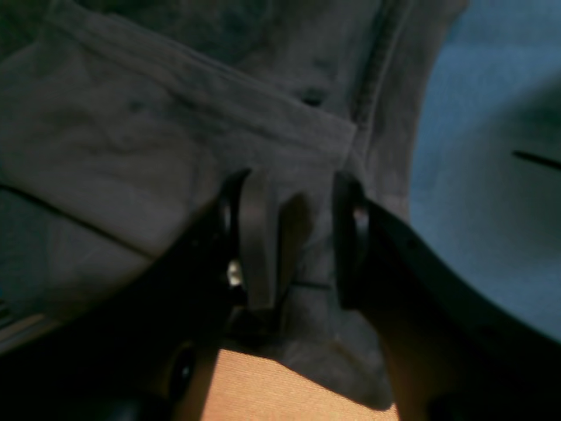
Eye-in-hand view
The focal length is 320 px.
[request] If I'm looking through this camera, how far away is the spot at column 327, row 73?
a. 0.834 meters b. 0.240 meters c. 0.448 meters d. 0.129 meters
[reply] d
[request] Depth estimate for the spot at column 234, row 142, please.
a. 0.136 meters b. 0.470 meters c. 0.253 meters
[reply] a
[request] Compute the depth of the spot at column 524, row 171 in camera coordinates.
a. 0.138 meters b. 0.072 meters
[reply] a
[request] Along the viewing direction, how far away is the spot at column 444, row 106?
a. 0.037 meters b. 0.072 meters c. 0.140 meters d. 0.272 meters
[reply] c
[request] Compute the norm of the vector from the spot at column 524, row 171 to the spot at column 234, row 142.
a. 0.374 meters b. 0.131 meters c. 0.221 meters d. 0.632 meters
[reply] b
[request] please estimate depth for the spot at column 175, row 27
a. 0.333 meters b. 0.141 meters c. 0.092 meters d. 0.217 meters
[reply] b
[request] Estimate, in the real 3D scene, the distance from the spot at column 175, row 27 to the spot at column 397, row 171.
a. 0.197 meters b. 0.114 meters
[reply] b
